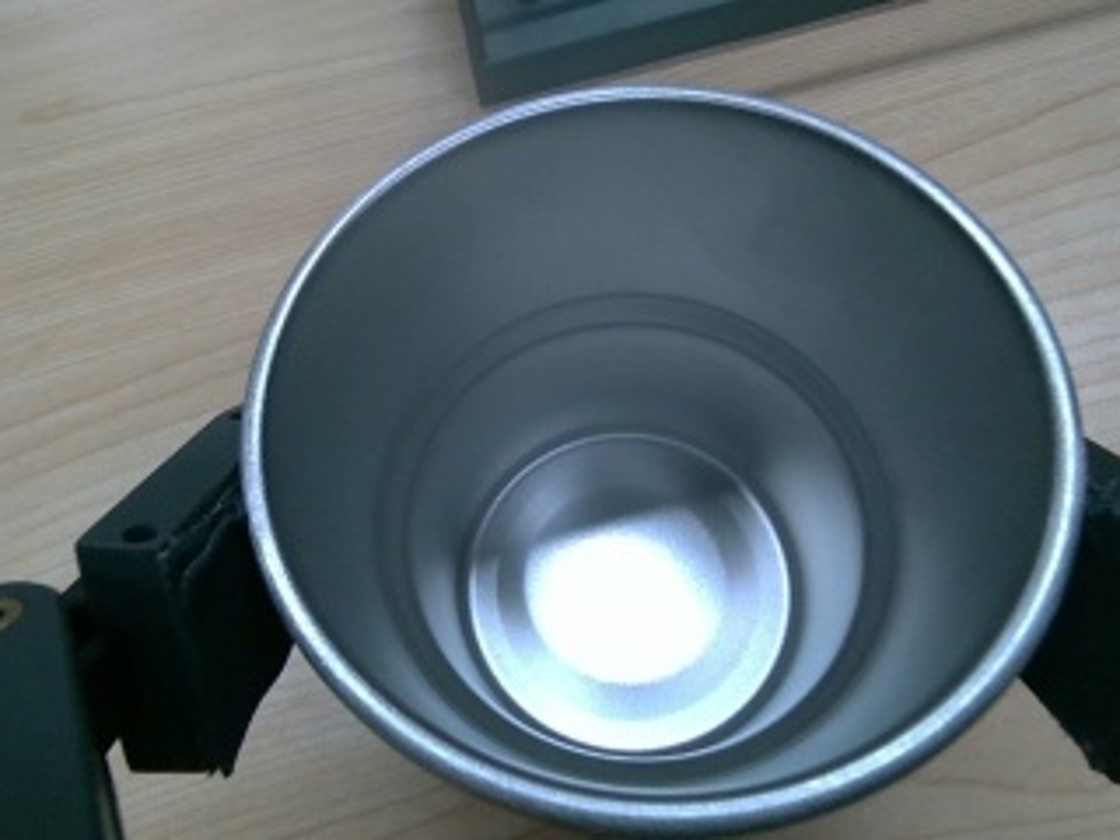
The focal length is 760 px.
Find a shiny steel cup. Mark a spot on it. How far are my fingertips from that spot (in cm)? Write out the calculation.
Where the fingertips would meet: at (607, 471), depth ~ 11.4 cm
Shiny steel cup: at (663, 442), depth ~ 13.0 cm
Forward = object depth - fingertip depth = 13.0 - 11.4 = 1.6 cm
Right of the fingertips ~ 1.1 cm
Down from the fingertips ~ -0.4 cm
Distance = sqrt(forward**2 + right**2 + down**2) = sqrt(1.6**2 + 1.1**2 + (-0.4)**2) = 2.0 cm
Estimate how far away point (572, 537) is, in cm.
13.4
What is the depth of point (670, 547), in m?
0.130
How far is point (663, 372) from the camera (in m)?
0.115
